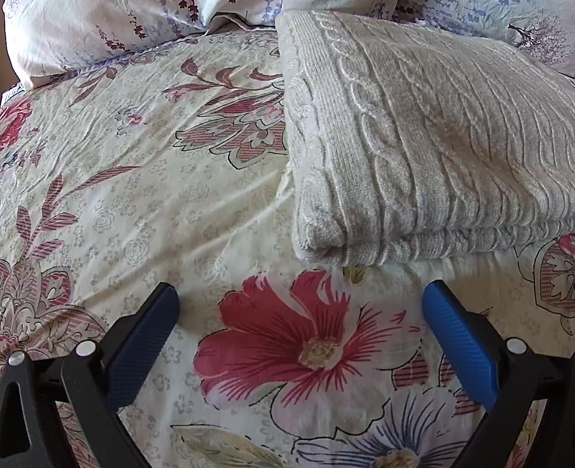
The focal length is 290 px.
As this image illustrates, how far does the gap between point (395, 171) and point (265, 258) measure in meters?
0.062

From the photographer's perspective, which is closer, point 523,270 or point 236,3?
point 523,270

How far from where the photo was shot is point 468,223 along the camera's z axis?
9.7 cm

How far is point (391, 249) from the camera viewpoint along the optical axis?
110 millimetres

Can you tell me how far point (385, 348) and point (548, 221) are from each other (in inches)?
4.11

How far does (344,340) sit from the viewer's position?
102 mm

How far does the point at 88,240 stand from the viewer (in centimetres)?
12.7

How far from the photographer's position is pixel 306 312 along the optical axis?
0.109 metres

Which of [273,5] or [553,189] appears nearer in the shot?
[553,189]

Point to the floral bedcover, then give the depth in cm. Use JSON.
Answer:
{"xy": [123, 199], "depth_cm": 13.9}

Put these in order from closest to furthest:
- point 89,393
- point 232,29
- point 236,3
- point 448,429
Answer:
1. point 89,393
2. point 448,429
3. point 236,3
4. point 232,29

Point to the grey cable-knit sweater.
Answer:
(442, 142)

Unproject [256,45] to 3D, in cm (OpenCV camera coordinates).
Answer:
(-3.2, -17.8, 23.6)

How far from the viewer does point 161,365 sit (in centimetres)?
9.8

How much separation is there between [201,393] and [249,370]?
0.067 feet

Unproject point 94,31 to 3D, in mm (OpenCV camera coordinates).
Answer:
(-210, -204, 201)

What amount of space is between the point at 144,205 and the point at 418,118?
0.440ft

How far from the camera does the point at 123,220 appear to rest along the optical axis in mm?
132

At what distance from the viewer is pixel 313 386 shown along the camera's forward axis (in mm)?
94
